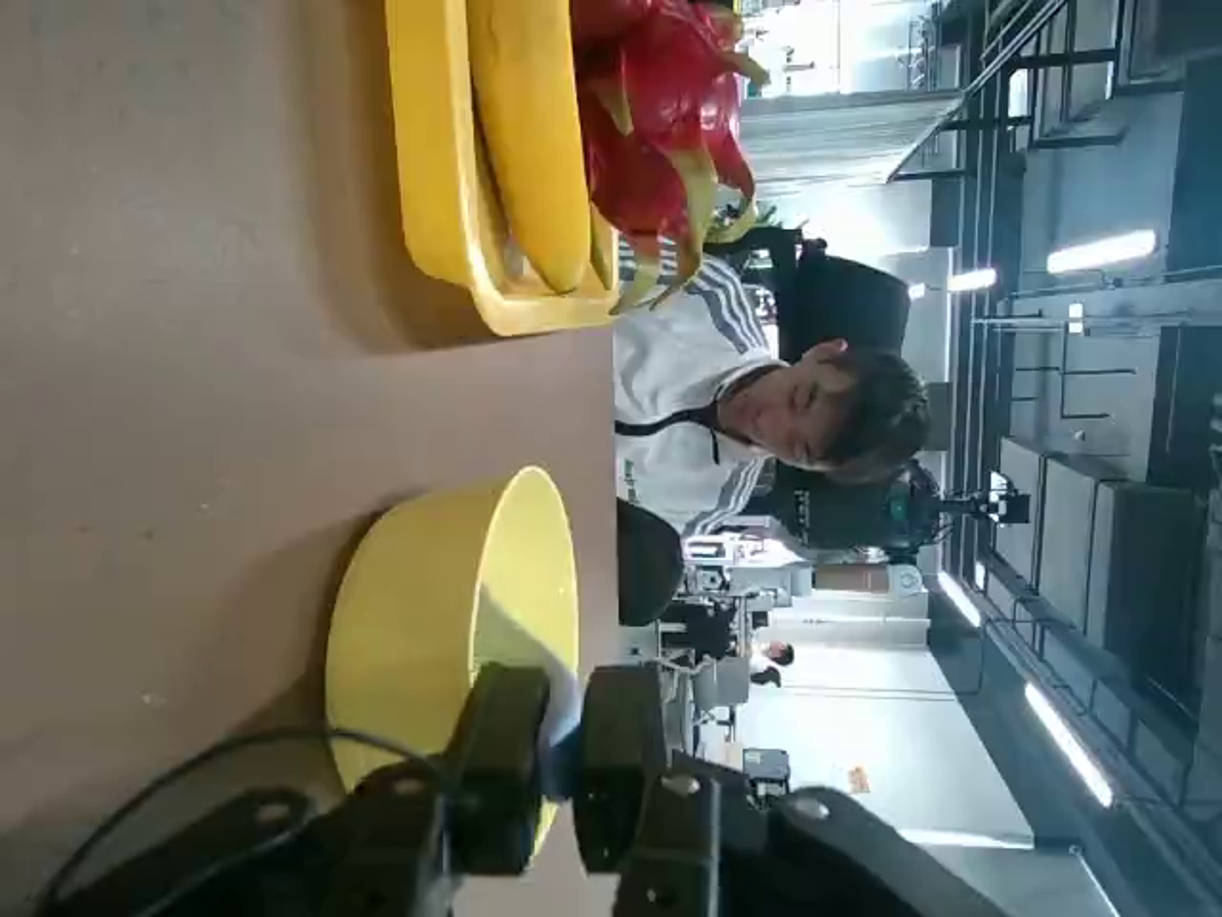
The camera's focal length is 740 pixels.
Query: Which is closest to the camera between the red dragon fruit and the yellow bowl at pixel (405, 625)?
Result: The yellow bowl.
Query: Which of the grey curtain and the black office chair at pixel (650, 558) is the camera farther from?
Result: The grey curtain.
